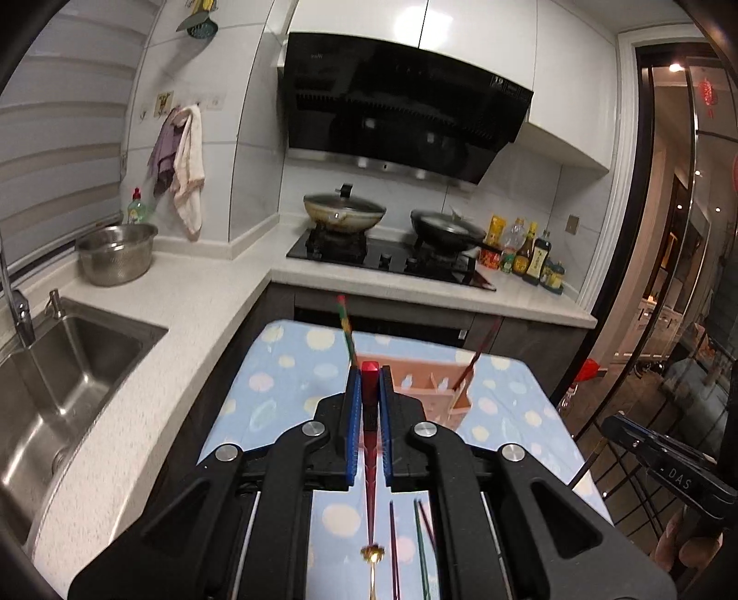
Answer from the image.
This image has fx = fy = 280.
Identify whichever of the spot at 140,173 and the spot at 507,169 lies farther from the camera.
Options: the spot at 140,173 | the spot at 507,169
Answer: the spot at 507,169
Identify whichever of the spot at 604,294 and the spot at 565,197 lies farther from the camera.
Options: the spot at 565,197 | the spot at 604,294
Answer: the spot at 565,197
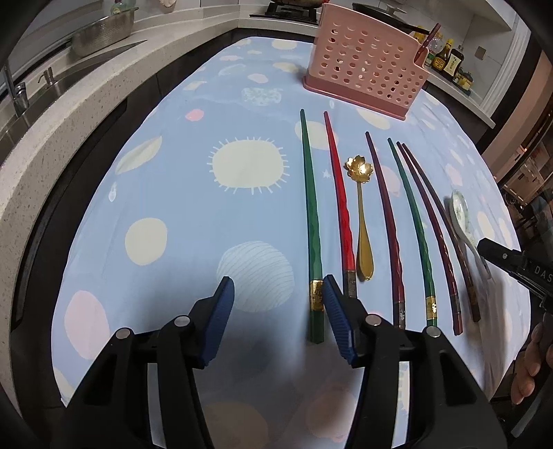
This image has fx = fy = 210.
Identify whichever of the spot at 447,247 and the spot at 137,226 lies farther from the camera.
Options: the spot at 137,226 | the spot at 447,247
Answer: the spot at 447,247
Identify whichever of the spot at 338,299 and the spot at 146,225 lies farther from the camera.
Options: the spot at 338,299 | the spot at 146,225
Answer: the spot at 146,225
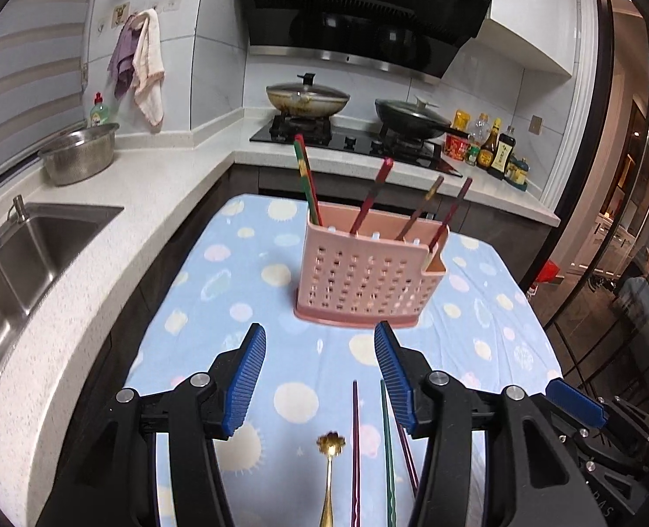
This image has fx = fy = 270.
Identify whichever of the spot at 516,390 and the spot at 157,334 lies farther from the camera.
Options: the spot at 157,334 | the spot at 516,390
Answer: the spot at 157,334
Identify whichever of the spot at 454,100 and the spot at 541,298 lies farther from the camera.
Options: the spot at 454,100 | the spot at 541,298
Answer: the spot at 541,298
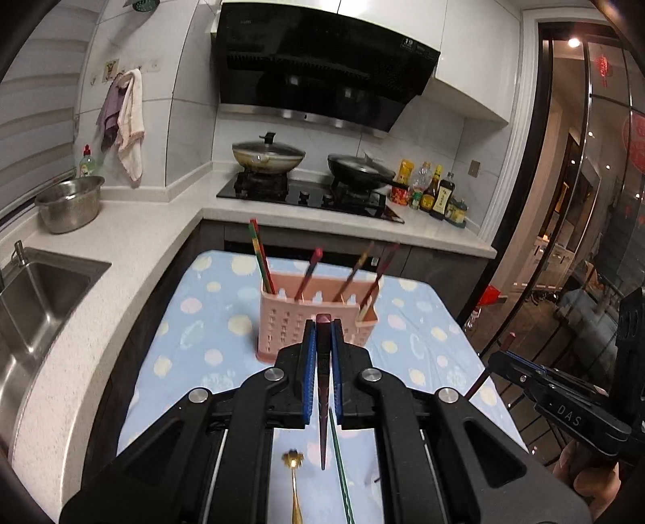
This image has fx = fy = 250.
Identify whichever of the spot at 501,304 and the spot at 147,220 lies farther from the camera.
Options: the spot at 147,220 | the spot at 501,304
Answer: the spot at 501,304
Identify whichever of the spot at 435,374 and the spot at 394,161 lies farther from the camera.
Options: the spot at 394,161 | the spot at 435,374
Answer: the spot at 394,161
